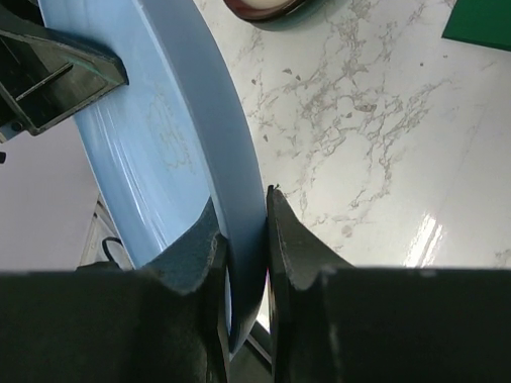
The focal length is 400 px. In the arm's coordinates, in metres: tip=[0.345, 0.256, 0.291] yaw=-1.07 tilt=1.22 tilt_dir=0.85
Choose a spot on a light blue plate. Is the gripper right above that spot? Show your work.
Light blue plate: pixel (168, 140)
Going straight down, the gripper lands at: (470, 212)
Gap right in the picture ~ -0.061 m
Gap up in the picture ~ 0.032 m
Picture right, in the arm's axes = (cos(yaw), sin(yaw)) = (cos(-1.07), sin(-1.07)) = (0.480, -0.877)
Picture up, in the arm's axes = (-sin(yaw), cos(yaw)) = (0.877, 0.480)
Move = gap right * picture right + gap up * picture up = -0.061 * (0.480, -0.877) + 0.032 * (0.877, 0.480) = (-0.001, 0.069) m
Goal = tip + move = (0.345, 0.256) + (-0.001, 0.069) = (0.344, 0.325) m
Distance to move = sqrt((-0.001)**2 + 0.069**2) = 0.069 m
Lined up (within 0.02 m)? 0.069 >= 0.02, so no
